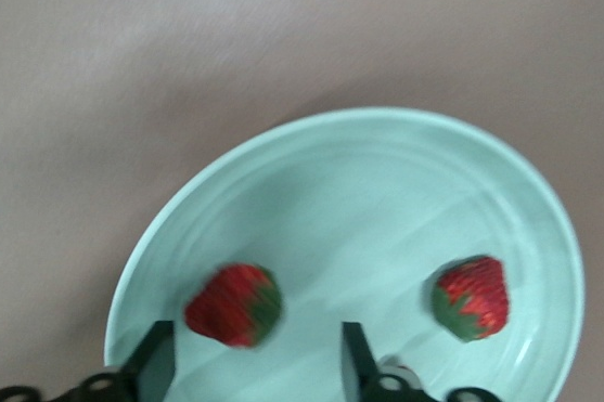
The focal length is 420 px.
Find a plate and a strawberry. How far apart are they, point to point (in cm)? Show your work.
Plate: pixel (354, 202), depth: about 17.7 cm
Strawberry: pixel (470, 296), depth: about 17.3 cm
Gap across the image: about 6.1 cm
Depth gap = 17.7 - 17.3 = 0.4 cm
Total distance = sqrt(gap across the image^2 + depth gap^2) = sqrt(6.1^2 + 0.4^2) = 6.1 cm
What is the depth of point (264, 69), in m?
0.16
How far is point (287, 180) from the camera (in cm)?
16.8
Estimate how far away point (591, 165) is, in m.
0.19
